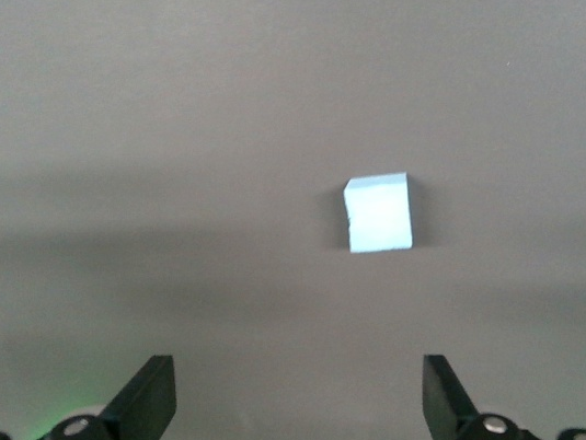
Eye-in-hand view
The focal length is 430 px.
(1) ok so the spot at pixel (57, 438) and the spot at pixel (164, 116), which one is further away from the camera in this shot
Solution: spot at pixel (164, 116)
(2) ok so the spot at pixel (180, 363) and the spot at pixel (256, 216), which one is further away from the camera in this shot
Solution: spot at pixel (180, 363)
(3) ok so the spot at pixel (434, 406) and the spot at pixel (249, 50), which one is further away from the camera in this shot
Solution: spot at pixel (249, 50)
